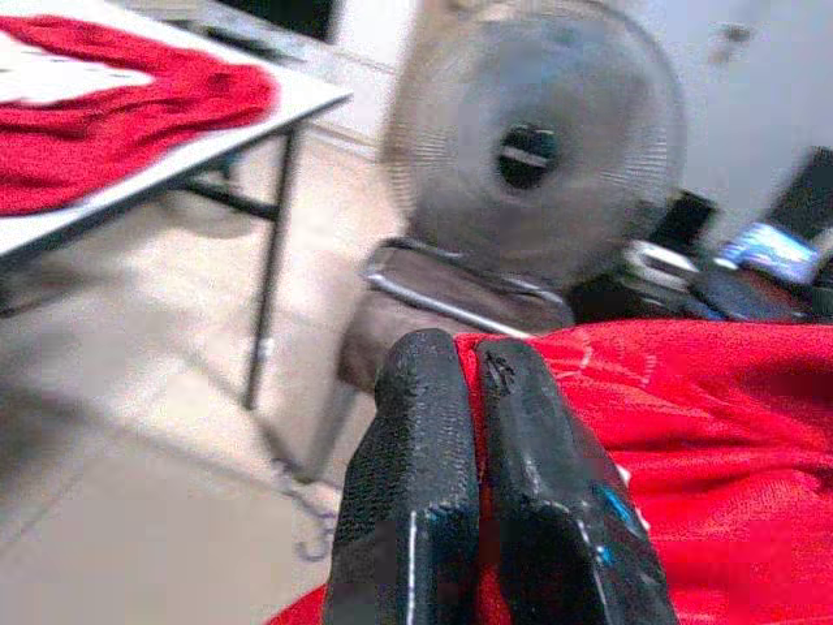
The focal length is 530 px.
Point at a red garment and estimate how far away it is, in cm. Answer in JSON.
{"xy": [712, 410], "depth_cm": 11.2}
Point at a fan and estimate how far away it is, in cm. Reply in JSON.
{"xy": [536, 142], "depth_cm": 84.7}
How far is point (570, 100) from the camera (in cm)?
82.7
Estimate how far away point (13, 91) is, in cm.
47.2
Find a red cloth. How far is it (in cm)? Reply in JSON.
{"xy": [68, 149], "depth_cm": 40.5}
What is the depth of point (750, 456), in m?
0.103
